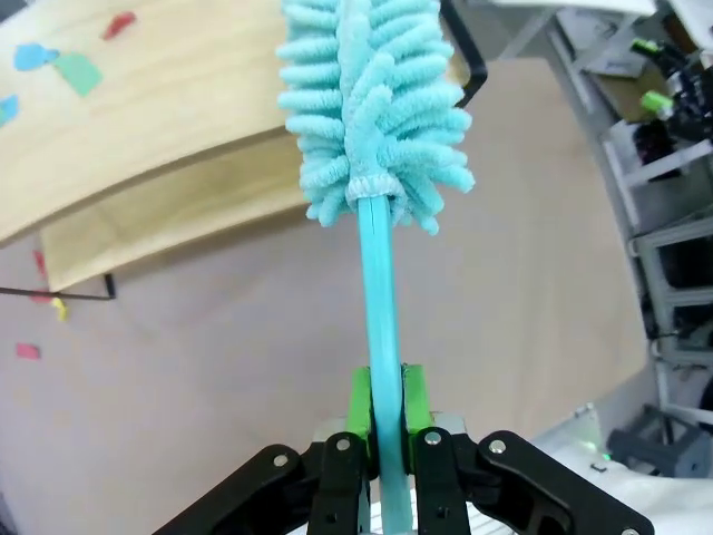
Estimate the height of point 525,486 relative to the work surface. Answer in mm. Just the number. 118
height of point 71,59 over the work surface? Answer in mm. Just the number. 0
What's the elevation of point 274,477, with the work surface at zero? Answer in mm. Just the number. 103
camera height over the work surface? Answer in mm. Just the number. 199
